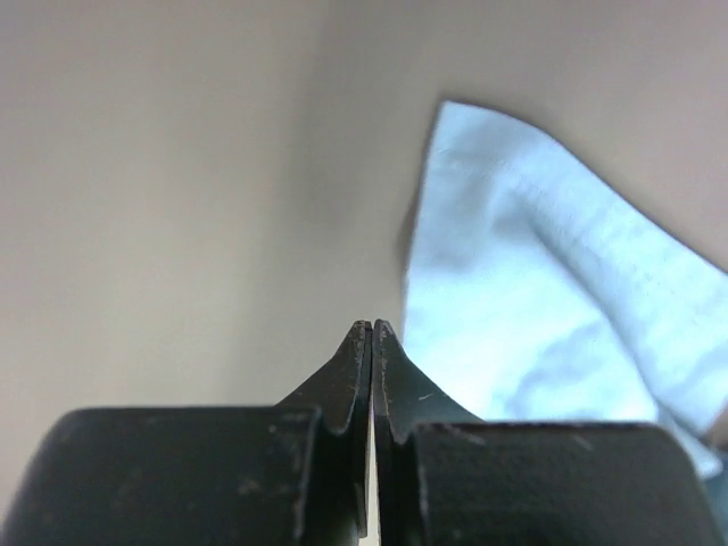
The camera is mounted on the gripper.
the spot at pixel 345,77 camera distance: 165 millimetres
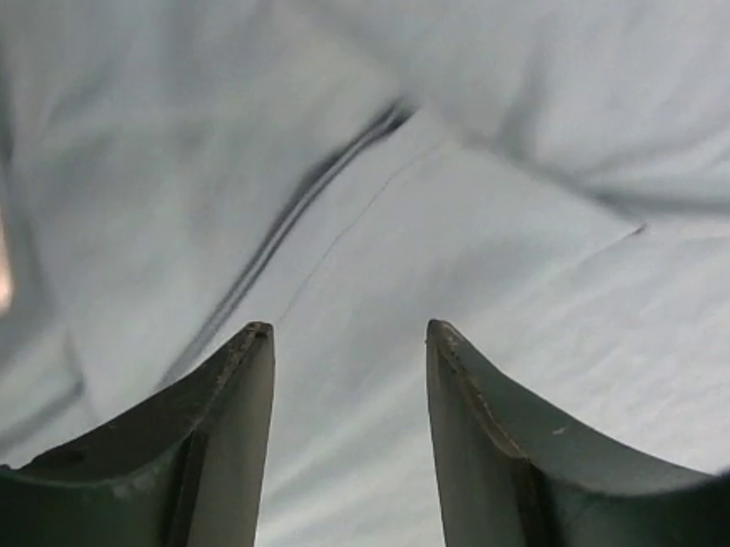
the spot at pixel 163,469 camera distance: 69 millimetres
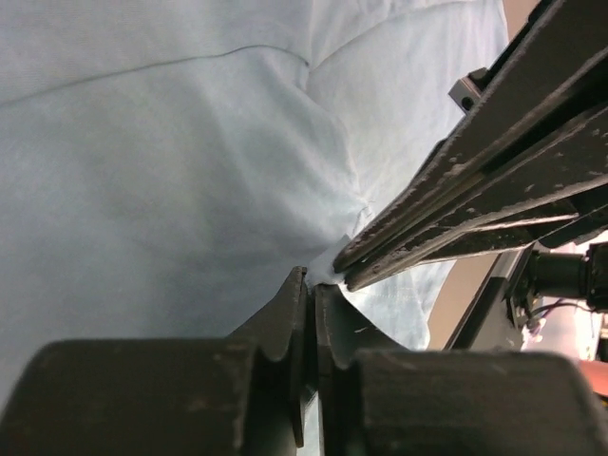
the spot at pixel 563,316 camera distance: 661 millimetres
